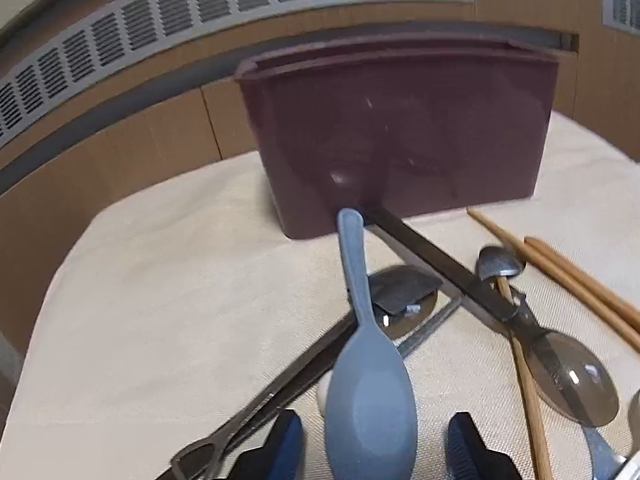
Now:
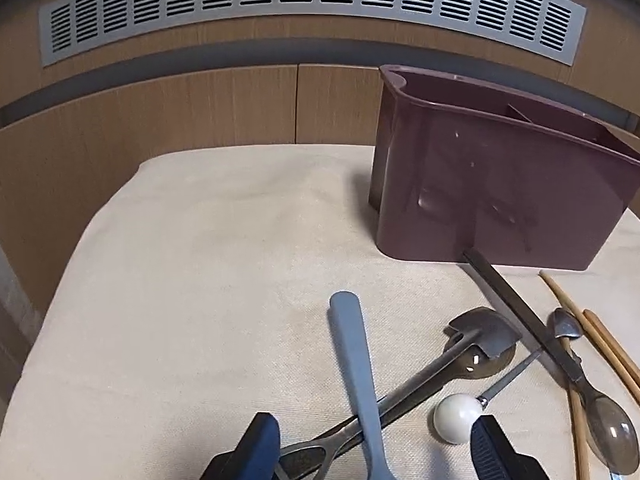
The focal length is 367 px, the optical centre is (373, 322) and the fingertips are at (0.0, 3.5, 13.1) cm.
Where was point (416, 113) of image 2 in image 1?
[265, 88]
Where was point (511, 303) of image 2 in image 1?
[420, 252]
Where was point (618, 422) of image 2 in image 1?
[580, 364]
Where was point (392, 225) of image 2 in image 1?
[286, 207]
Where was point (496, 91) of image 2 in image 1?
[370, 42]
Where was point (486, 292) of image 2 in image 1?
[395, 248]
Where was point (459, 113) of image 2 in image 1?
[307, 70]
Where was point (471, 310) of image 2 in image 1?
[380, 271]
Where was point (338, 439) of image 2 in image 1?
[225, 434]
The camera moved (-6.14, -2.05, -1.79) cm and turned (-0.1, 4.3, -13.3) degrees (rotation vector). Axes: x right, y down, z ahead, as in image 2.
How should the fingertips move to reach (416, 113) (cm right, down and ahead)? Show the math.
Match in image 1: (265, 88)
Lens distortion: too large to triangulate
Depth by eye ≈ 15.7 cm
Right of the camera ≈ 2.1 cm
Down from the camera ≈ -10.2 cm
From the fingertips = (right, down, depth) - fingertips = (2.1, -10.2, 15.7) - (0.0, 3.5, 13.1) = (2.1, -13.7, 2.6) cm
Would the fingertips close on that exact spot? no
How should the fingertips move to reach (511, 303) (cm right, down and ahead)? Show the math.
Match in image 1: (420, 252)
Lens distortion: small
Corrected for the turn = (420, 252) rotated by (0.1, -4.3, 13.3) degrees = (407, 261)
Disparity in x = 407 - 511 = -104 px
Pixels from centre = 407 - 373 = 34 px
Depth = (focal length * move right - pixels from centre * move ahead) / disparity = (367 * (-6.14) - 34 * (-1.79)) / (-104) = (-2253.38 - (-60.86)) / (-104) = -2192.52 / (-104) = 21.1 cm
Right of the camera ≈ 8.4 cm
Down from the camera ≈ -1.2 cm
From the fingertips = (right, down, depth) - fingertips = (8.4, -1.2, 21.1) - (0.0, 3.5, 13.1) = (8.4, -4.7, 8.0) cm
Would the fingertips close on that exact spot? no
